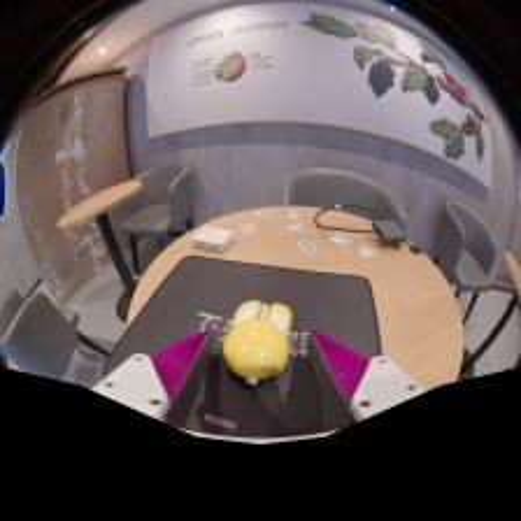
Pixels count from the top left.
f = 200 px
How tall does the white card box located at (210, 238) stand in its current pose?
1.9 centimeters
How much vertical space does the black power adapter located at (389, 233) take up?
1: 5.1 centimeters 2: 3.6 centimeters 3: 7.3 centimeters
2
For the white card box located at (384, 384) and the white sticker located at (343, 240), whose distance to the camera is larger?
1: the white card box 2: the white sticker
2
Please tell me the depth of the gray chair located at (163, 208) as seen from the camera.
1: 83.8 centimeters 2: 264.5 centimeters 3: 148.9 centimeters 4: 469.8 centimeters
3
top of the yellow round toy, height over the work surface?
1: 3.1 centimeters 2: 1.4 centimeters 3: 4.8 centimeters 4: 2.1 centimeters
3
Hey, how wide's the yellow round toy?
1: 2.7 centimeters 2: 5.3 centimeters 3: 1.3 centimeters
2
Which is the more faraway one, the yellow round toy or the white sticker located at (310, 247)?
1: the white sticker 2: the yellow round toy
1
